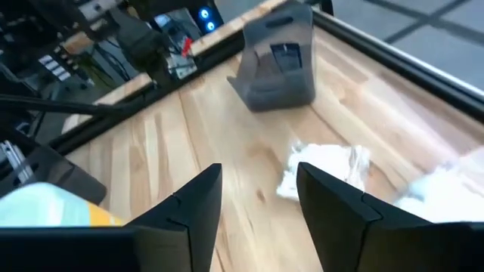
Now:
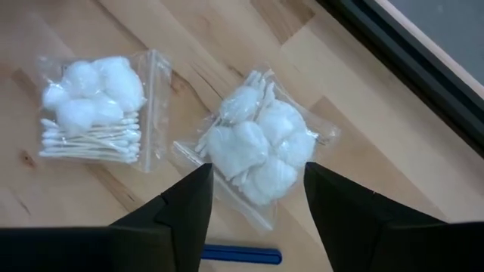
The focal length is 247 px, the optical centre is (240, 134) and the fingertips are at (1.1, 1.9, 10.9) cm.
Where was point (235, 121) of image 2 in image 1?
[423, 195]
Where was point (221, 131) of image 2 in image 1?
[411, 201]
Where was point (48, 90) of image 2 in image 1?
[292, 155]
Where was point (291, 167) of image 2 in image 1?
out of view
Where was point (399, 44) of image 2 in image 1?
out of view
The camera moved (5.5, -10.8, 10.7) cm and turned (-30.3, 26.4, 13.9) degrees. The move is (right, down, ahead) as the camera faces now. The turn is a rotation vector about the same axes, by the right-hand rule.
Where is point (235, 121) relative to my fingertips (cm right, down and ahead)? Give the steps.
In image 1: (423, 195)
Lens distortion: small
With the camera's turn undone = (423, 195) rotated by (30.3, -26.4, -13.9) degrees = (280, 34)
Shift in y = 34 - 121 = -87 px
Pixels from centre = 34 - 134 = -100 px
Depth = (focal length * move down - pixels from centre * move ahead) / shift = (247 * (-10.8) - (-100) * 10.7) / (-87) = (-2667.6 - (-1070)) / (-87) = -1597.6 / (-87) = 18.4 cm
Right of the camera = (x - centre x) * depth / focal length = (235 - 240) * 18.4 / 247 = -0.4 cm
Down from the camera = (y - centre y) * depth / focal length = (121 - 134) * 18.4 / 247 = -1.0 cm
From the fingertips = (right, down, depth) - fingertips = (-0.4, -1.0, 18.4) - (1.1, 1.9, 10.9) = (-1.5, -2.9, 7.5) cm
Would closing now pinch that exact spot? no
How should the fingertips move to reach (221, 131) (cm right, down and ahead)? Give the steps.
In image 1: (411, 201)
Lens distortion: small
With the camera's turn undone = (411, 201) rotated by (30.3, -26.4, -13.9) degrees = (272, 41)
Shift in y = 41 - 131 = -90 px
Pixels from centre = 41 - 134 = -93 px
Depth = (focal length * move down - pixels from centre * move ahead) / shift = (247 * (-10.8) - (-93) * 10.7) / (-90) = (-2667.6 - (-995.1)) / (-90) = -1672.5 / (-90) = 18.6 cm
Right of the camera = (x - centre x) * depth / focal length = (221 - 240) * 18.6 / 247 = -1.4 cm
Down from the camera = (y - centre y) * depth / focal length = (131 - 134) * 18.6 / 247 = -0.2 cm
From the fingertips = (right, down, depth) - fingertips = (-1.4, -0.2, 18.6) - (1.1, 1.9, 10.9) = (-2.5, -2.1, 7.7) cm
Would closing now pinch that exact spot? no
